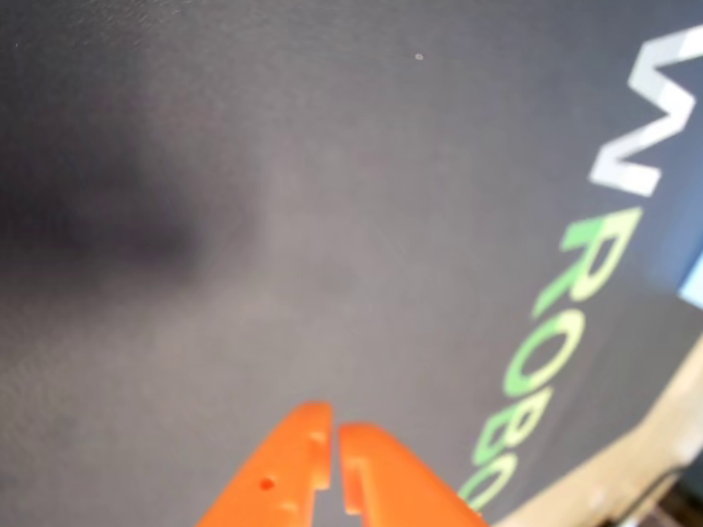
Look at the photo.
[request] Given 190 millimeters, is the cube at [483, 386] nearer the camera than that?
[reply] The camera can't see the cube from here.
[request] Camera distance of the lettering at [570, 284]?
[reply] It's about 437 millimeters away.
[request] How much farther than point [276, 128] is point [619, 269] from the camera?
[reply] That's about 304 millimeters.
[request] Quick sanity check: point [68, 32] more than 63 millimeters out from the camera?
[reply] yes
